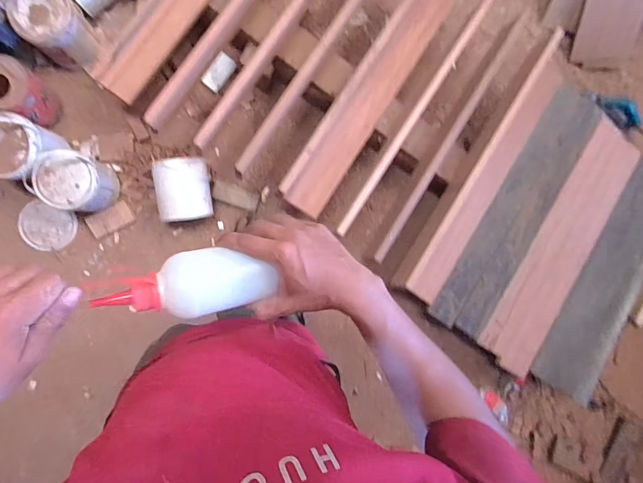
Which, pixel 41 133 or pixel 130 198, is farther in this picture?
pixel 130 198

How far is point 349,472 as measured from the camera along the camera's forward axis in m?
0.22

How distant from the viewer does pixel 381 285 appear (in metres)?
0.41

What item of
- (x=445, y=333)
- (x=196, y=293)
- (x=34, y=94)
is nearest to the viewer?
(x=196, y=293)

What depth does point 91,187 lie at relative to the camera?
1.20m

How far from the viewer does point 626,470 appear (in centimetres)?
187.4

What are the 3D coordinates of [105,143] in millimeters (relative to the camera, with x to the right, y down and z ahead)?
(-804, -365, 1411)

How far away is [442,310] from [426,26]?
1056 millimetres

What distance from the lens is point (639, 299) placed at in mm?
1650

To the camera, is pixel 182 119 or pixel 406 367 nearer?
pixel 406 367

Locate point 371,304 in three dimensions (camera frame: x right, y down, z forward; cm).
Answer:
(5.1, 6.5, 40.4)

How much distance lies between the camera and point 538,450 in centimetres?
183.4

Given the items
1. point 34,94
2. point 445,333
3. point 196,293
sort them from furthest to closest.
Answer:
1. point 445,333
2. point 34,94
3. point 196,293

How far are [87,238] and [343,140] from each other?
1000 mm

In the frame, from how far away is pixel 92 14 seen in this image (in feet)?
4.34

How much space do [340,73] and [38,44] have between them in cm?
101.3

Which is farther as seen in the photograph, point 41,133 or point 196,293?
point 41,133

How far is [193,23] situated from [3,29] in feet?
1.96

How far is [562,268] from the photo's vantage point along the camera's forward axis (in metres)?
1.56

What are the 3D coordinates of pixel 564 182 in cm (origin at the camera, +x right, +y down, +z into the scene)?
(95.9, -23.4, 157.7)

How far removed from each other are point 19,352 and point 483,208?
148.4 cm

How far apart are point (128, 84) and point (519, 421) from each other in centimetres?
209.3

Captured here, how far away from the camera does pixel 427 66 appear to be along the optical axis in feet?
5.64
